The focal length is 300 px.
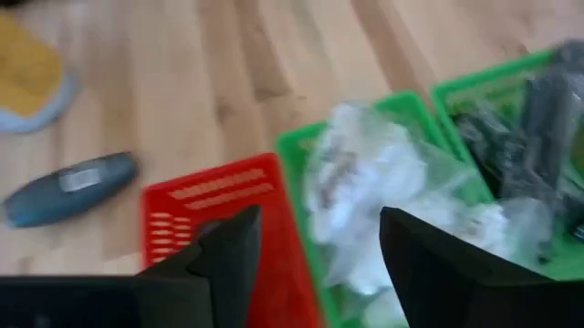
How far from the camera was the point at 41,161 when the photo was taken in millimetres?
325

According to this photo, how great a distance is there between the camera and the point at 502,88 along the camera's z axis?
0.743 feet

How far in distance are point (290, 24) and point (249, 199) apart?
0.205 m

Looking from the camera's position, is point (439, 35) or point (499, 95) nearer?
point (499, 95)

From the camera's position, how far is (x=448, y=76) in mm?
281

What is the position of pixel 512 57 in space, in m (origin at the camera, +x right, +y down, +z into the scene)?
(0.207, -0.102, 0.277)

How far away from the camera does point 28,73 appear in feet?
0.994

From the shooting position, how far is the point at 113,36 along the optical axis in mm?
375

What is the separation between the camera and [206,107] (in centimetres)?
31.4

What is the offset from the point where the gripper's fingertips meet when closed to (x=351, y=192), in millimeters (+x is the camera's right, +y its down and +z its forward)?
(22, -3, 54)

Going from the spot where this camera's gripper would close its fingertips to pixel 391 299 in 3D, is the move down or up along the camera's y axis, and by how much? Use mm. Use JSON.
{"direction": "down", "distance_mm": 58}

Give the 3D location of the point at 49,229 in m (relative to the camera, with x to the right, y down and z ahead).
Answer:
(-0.245, 0.064, 0.295)

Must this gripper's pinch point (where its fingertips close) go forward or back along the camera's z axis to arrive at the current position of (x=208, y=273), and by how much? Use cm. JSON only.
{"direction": "back", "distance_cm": 5.0}

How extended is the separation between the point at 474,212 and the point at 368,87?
165mm

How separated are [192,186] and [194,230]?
0.160 feet

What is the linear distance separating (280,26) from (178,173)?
0.649 ft

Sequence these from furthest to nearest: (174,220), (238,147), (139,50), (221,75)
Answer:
(139,50), (221,75), (238,147), (174,220)

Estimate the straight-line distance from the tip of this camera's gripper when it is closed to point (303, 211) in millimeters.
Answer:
98

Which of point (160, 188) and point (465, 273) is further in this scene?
point (160, 188)

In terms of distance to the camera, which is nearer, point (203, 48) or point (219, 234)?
point (219, 234)

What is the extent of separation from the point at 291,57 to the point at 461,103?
173 millimetres

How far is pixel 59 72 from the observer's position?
1.096ft

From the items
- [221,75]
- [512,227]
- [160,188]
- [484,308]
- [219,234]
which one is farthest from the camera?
[221,75]

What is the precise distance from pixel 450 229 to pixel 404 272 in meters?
0.088

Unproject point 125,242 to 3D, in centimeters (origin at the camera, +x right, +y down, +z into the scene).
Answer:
(-15.8, 7.3, 27.7)

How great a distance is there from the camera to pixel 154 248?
22.1cm

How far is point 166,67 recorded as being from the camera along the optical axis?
0.342 m
